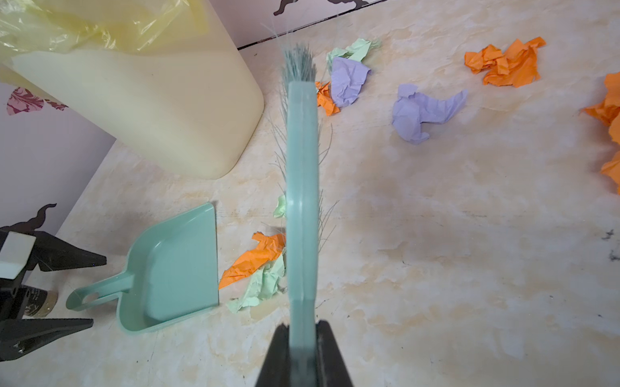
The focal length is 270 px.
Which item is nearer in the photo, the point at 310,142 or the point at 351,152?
the point at 310,142

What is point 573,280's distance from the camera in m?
0.201

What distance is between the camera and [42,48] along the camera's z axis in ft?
0.738

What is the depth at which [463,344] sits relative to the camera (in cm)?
20.9

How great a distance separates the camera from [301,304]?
82 millimetres

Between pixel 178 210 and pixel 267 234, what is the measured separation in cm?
18.5

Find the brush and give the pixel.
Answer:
(302, 163)

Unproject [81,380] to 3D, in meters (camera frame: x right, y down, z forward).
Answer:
(-0.291, 0.223, 0.344)

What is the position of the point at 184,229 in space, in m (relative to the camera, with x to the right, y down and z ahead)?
(-0.187, 0.050, 0.398)

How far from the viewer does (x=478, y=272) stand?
226 millimetres

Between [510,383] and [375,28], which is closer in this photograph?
[510,383]

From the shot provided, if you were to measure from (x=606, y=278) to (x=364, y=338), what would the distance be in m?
0.174

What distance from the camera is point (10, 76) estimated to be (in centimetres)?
28.8

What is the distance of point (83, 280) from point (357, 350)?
1.516 feet

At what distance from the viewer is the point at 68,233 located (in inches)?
21.09

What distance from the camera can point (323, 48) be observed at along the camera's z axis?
1.547ft

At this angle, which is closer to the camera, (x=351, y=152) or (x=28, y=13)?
(x=28, y=13)

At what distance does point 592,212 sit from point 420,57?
24.8 cm
